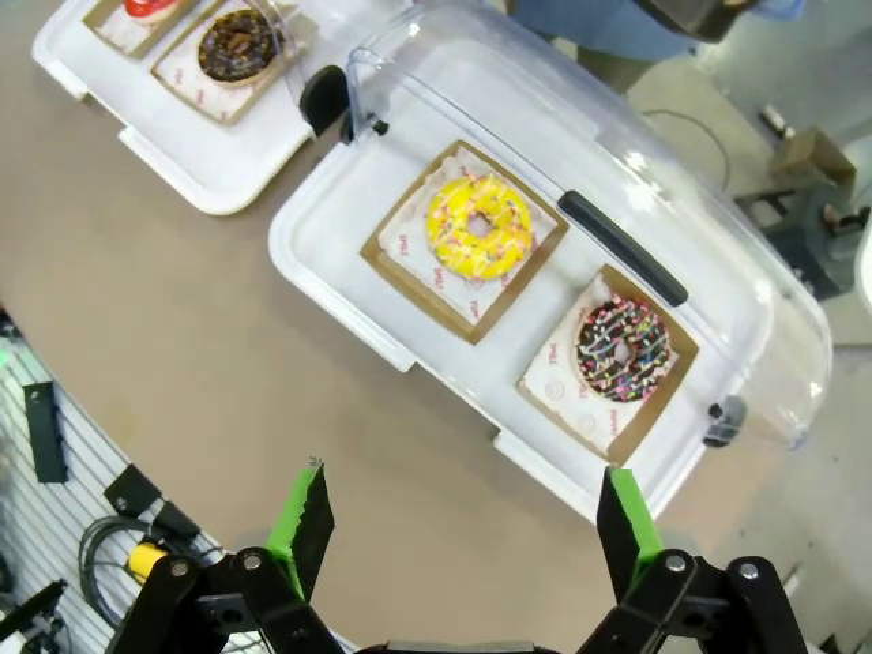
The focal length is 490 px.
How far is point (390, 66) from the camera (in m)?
0.269
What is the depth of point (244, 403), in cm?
43.9
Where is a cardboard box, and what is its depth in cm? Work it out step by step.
Position in the image: (443, 312)
Edge pixels: (406, 192), (524, 288)
Size in the image = √((524 − 406)² + (288 − 192)²) = 152 px
True size ≈ 13.6 cm
Depth = focal length × true size / size in the image = 490 × 13.6 / 152 = 43.8 cm
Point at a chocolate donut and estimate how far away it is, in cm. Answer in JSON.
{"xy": [237, 48], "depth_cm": 41.5}
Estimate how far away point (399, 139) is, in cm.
43.7
